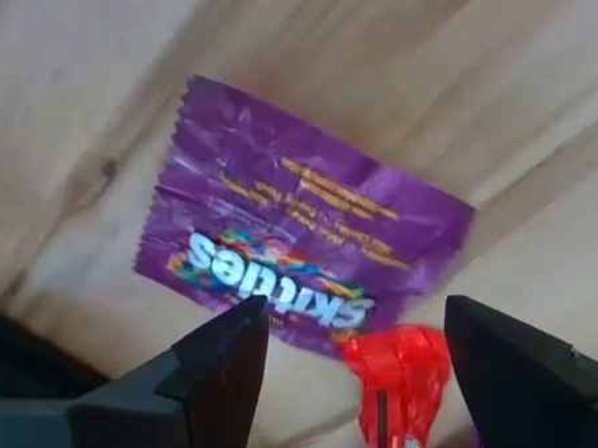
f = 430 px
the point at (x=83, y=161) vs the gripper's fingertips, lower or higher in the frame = higher
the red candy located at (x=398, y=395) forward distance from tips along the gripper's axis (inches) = 0.7
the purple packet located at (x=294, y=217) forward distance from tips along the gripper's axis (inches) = 0.7
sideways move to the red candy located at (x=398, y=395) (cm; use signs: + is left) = -1.4
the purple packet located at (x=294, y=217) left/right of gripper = left
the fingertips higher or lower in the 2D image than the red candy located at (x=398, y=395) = higher
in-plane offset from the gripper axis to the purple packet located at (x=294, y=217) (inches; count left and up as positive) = [0.7, 0.8]
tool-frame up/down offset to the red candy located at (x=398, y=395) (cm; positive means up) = -3.9
